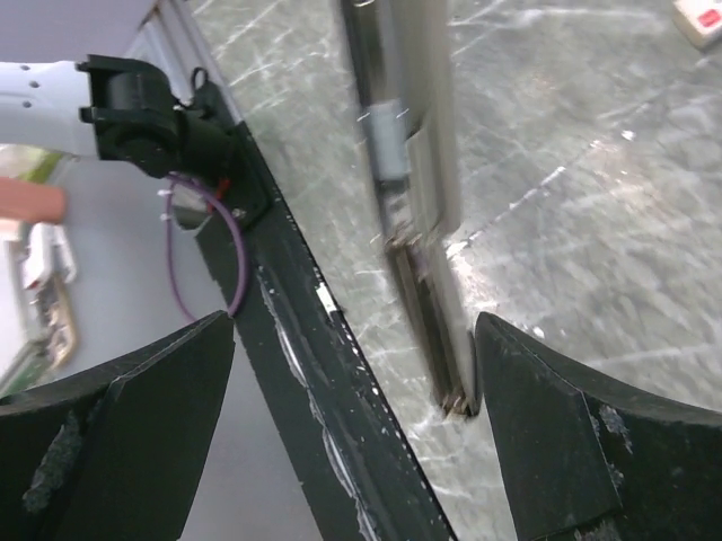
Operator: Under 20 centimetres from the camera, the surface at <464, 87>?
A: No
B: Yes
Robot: A: No
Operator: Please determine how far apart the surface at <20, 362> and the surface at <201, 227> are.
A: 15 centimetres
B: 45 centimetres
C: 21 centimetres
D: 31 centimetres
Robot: B: 45 centimetres
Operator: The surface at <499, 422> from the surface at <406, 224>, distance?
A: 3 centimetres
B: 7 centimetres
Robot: B: 7 centimetres
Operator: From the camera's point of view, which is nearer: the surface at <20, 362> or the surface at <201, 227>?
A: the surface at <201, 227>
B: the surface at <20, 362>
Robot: A: the surface at <201, 227>
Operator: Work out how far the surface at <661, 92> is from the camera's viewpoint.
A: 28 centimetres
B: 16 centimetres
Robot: A: 28 centimetres
